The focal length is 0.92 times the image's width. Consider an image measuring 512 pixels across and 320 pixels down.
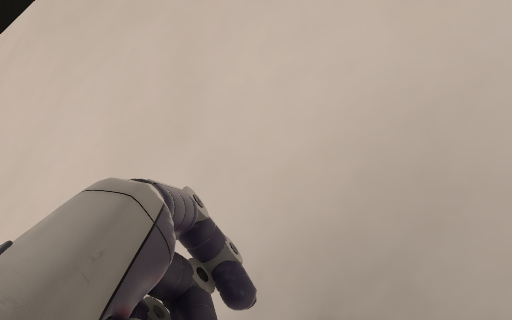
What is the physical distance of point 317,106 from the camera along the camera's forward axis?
0.983ft

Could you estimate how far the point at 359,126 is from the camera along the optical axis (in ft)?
0.89

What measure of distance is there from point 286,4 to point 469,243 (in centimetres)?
25.4

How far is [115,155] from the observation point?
422mm

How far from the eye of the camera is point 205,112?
37.2cm

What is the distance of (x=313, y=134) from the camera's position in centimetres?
28.9

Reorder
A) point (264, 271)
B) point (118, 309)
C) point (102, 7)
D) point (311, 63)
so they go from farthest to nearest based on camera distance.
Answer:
point (102, 7) → point (311, 63) → point (264, 271) → point (118, 309)

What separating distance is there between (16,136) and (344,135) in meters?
0.48

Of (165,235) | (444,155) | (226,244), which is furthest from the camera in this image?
(444,155)

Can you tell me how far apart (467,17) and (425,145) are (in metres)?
0.09

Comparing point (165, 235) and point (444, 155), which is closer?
point (165, 235)

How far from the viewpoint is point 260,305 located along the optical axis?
24.6 centimetres

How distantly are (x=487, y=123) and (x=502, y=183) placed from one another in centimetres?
3.4

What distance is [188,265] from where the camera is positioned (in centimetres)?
17.7

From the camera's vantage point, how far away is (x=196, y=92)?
0.40 metres

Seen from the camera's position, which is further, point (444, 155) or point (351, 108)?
point (351, 108)

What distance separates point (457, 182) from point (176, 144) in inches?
8.70

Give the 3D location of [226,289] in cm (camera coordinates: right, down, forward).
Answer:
(-1.1, 5.0, 18.4)

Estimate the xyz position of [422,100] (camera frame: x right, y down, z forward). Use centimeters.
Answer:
(9.0, -3.2, 25.4)

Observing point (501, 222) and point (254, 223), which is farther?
point (254, 223)

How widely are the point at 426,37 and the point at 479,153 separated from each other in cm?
8.9

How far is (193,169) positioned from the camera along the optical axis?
13.48 inches

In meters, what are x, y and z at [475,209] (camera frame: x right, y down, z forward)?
(0.096, 0.022, 0.206)
